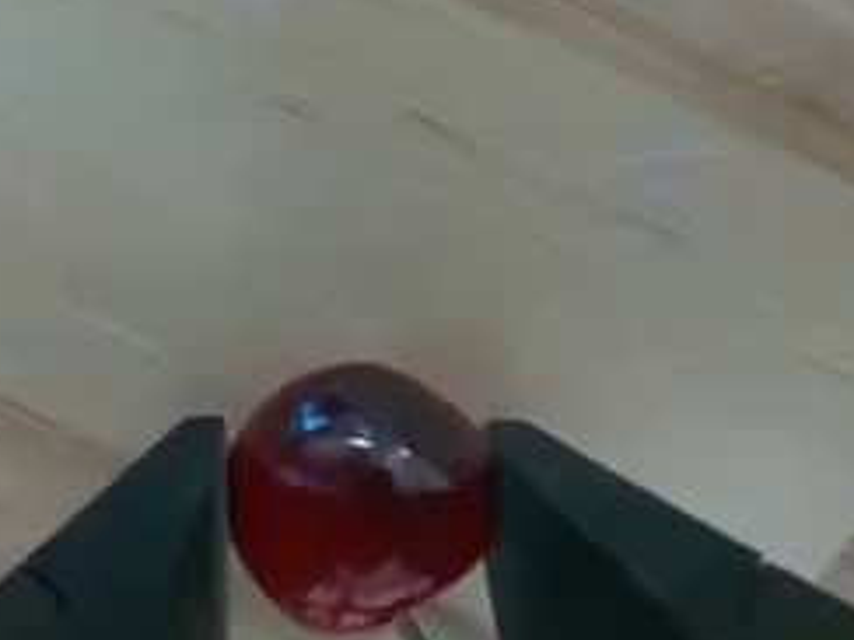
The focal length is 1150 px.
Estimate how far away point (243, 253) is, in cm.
10.8
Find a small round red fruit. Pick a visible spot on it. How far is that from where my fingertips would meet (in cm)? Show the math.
Where the fingertips would meet: at (385, 472), depth ≈ 10.9 cm
Small round red fruit: at (355, 498), depth ≈ 9.9 cm
Ahead = object depth - fingertip depth = 9.9 - 10.9 = -1.0 cm
Right of the fingertips ≈ -0.4 cm
Down from the fingertips ≈ 0.1 cm
Distance = √(ahead² + right² + down²) = √((-1.0)² + (-0.4)² + 0.1²) = 1.1 cm
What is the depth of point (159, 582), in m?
0.071
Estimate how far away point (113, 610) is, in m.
0.068
